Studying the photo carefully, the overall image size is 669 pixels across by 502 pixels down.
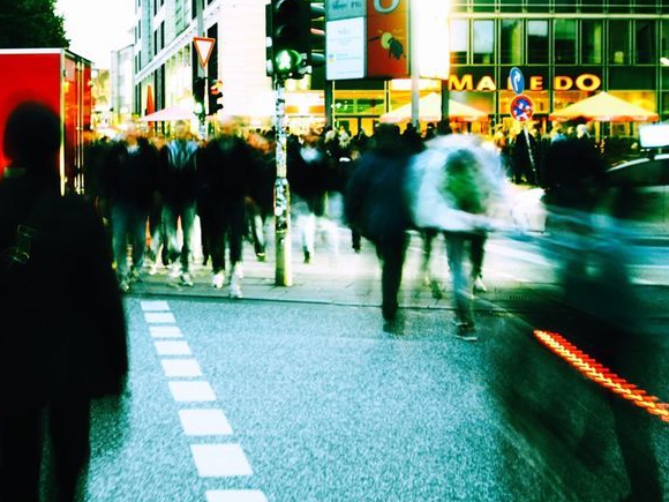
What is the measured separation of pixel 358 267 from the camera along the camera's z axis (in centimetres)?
1767

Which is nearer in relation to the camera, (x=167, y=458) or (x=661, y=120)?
(x=167, y=458)

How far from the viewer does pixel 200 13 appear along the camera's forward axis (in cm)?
2225

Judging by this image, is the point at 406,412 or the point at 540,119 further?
the point at 540,119

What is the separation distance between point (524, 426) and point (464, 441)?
0.53 metres

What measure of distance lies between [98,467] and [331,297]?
793 centimetres

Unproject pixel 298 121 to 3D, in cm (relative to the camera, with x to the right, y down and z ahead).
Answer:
(-150, -530, 5042)

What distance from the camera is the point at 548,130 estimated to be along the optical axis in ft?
154

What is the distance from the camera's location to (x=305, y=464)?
21.0 ft

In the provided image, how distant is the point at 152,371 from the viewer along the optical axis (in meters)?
9.13

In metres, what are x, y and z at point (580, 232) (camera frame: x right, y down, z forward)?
(1.27, -0.10, 6.57)

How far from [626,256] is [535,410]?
160 centimetres

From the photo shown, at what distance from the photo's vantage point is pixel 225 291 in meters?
14.5

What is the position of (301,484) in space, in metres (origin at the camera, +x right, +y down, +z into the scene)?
(-0.16, 1.13, 6.01)

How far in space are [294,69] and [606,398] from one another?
8307mm

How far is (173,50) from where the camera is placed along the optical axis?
7369cm

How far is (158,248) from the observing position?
17840 mm

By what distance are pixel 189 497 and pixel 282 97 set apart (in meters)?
9.56

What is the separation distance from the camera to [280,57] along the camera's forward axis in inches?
564

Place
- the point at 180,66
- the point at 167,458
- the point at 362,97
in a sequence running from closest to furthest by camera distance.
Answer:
1. the point at 167,458
2. the point at 362,97
3. the point at 180,66

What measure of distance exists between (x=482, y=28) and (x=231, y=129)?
37.5 meters

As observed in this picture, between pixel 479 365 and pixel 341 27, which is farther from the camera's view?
pixel 341 27

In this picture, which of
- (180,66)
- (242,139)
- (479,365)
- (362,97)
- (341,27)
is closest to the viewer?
(479,365)
